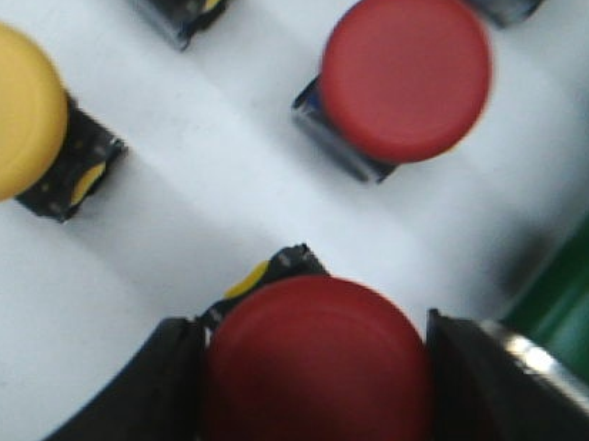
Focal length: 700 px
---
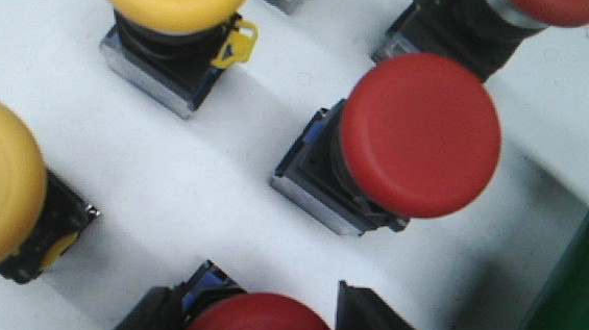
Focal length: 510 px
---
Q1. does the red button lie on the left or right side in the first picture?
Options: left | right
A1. right

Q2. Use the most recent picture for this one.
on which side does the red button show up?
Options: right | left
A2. right

